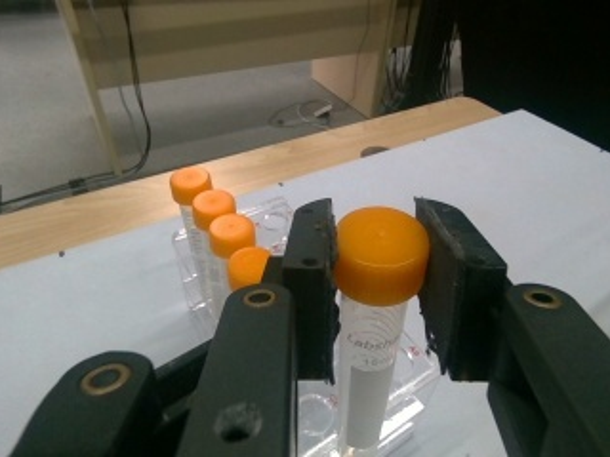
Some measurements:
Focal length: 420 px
Prompt: Can I get the width of the orange cap near 189,179? No need to be exact. Tell me briefly.
Response: 2 centimeters

Prompt: distance camera the orange cap near 189,179
No need to be exact. Answer in a sentence.
Response: I'd estimate 21 centimeters.

